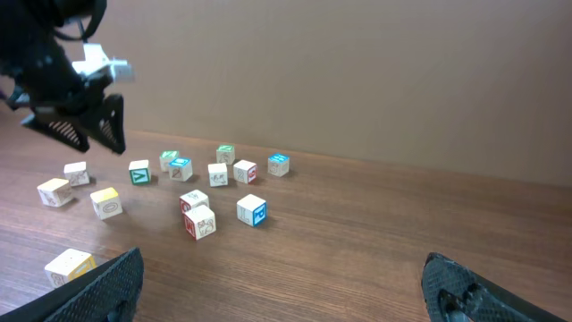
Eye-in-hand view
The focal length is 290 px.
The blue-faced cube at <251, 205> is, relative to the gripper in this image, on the left.
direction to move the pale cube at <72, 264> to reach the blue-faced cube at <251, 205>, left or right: right
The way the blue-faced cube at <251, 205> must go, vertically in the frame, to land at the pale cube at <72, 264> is down.
